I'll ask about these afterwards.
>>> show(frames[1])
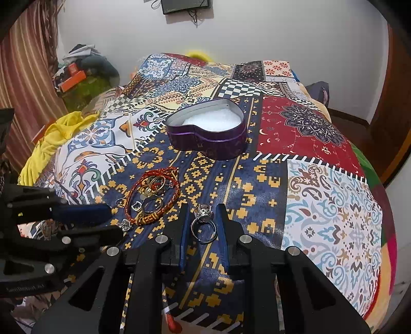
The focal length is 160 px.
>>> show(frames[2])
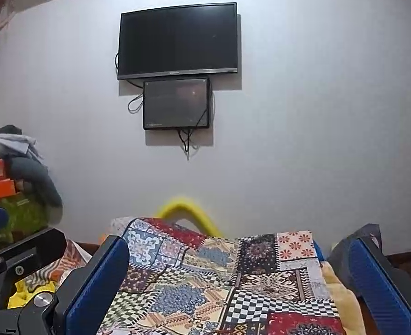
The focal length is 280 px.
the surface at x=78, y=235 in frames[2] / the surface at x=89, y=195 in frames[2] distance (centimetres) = 33.0
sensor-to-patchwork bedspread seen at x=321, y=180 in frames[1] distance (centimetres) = 11.7
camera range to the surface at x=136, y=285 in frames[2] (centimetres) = 74.3
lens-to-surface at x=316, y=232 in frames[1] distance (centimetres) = 9.0
